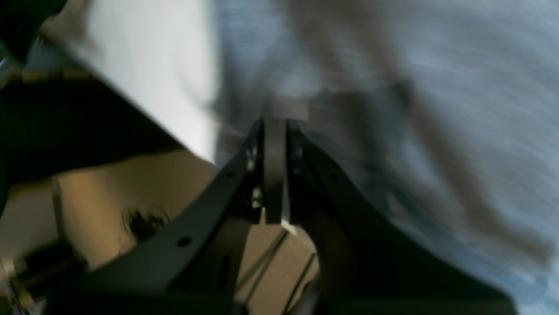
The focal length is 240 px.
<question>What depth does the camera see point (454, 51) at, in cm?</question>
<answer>Approx. 11.1 cm</answer>
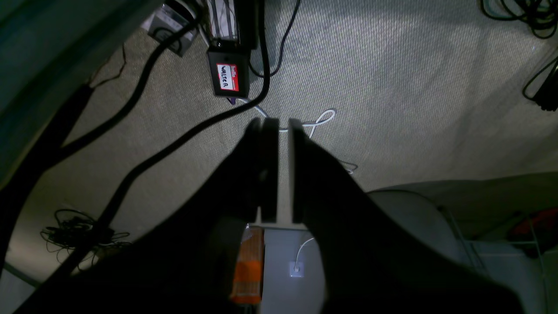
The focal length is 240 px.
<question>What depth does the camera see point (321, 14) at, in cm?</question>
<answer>Approx. 55.0 cm</answer>
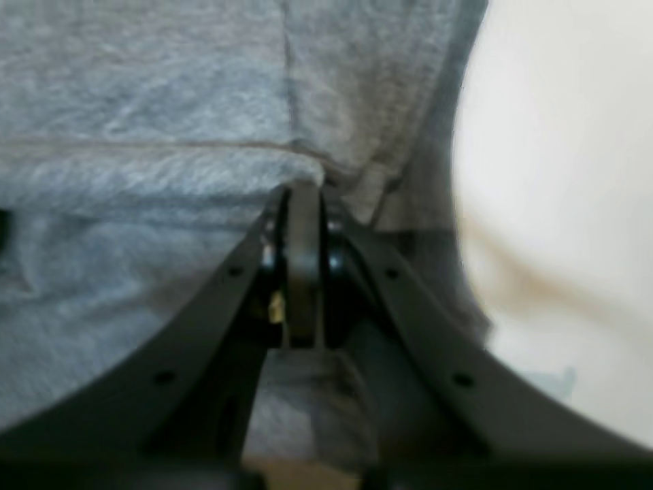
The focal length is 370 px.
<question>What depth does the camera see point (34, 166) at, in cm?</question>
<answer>Approx. 13.1 cm</answer>
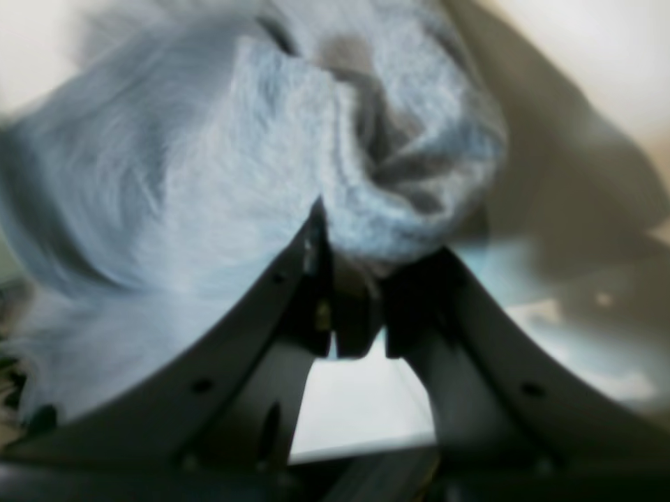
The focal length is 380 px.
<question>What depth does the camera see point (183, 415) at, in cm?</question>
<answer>Approx. 5.4 cm</answer>
